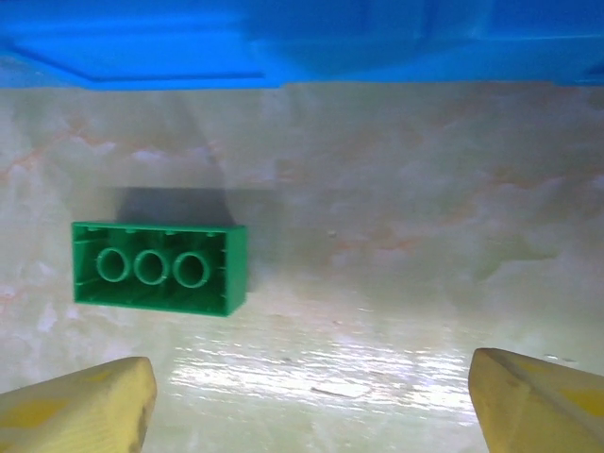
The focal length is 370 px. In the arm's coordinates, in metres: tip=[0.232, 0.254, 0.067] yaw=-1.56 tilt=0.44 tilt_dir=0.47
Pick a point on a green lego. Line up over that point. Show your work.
Green lego: pixel (187, 269)
Where the gripper would land: (338, 311)
Offset right in the picture ≈ -0.054 m
Offset up in the picture ≈ 0.021 m
Picture right, in the arm's axes = (cos(yaw), sin(yaw)) = (cos(-1.56), sin(-1.56)) = (0.011, -1.000)
Picture up, in the arm's axes = (-sin(yaw), cos(yaw)) = (1.000, 0.011)
Move = offset right * picture right + offset up * picture up = -0.054 * (0.011, -1.000) + 0.021 * (1.000, 0.011) = (0.020, 0.054) m
New position = tip + move = (0.232, 0.254) + (0.020, 0.054) = (0.252, 0.308) m
Length of the move = sqrt(0.020^2 + 0.054^2) = 0.058 m
Lined up before the move (within 0.02 m)? 0.058 >= 0.02, so no
